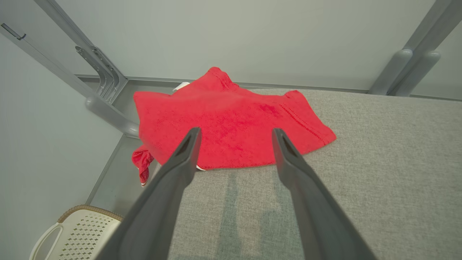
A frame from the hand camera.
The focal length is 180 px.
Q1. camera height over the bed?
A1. 7.5 inches

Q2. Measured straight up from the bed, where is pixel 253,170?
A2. 0.0 inches

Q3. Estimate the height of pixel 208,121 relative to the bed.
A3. 0.9 inches

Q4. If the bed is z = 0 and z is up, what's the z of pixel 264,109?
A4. 0.7 inches

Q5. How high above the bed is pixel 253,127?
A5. 0.6 inches

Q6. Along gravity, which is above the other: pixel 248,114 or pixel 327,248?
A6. pixel 327,248

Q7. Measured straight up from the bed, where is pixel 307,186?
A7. 4.5 inches

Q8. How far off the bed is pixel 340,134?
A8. 0.0 inches

